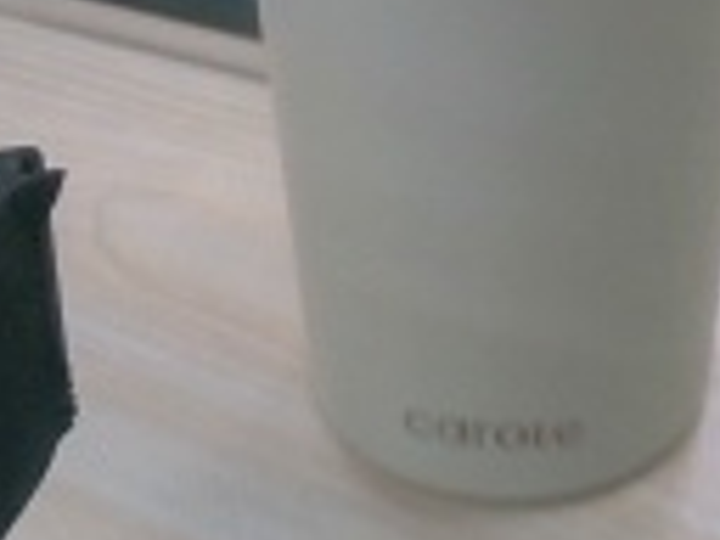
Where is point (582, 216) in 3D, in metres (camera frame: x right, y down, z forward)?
(0.033, -0.008, 0.178)

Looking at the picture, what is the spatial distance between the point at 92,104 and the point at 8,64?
0.037 m

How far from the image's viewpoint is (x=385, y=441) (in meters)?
0.219

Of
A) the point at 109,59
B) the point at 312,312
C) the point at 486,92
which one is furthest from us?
the point at 109,59

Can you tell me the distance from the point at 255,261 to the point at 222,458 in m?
0.057

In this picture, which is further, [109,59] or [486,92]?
[109,59]

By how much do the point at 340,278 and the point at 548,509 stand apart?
0.055 meters

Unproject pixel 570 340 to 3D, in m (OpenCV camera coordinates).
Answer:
(0.033, 0.011, 0.193)

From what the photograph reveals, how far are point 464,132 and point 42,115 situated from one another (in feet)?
0.626

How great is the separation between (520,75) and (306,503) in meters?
0.093

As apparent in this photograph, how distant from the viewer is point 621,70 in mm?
164

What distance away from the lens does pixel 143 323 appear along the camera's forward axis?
262 millimetres

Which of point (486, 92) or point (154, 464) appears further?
point (154, 464)

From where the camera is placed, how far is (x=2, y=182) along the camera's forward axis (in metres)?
0.089

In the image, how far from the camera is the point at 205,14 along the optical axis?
0.367 meters

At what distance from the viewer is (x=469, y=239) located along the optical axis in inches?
7.14

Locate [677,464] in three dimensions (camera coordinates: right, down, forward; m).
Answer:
(0.057, 0.034, 0.220)

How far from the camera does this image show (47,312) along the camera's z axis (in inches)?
3.67

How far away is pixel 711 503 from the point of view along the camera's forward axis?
0.700ft

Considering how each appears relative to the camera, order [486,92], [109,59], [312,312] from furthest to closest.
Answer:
[109,59] > [312,312] > [486,92]

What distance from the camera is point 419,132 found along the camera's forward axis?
0.564 ft
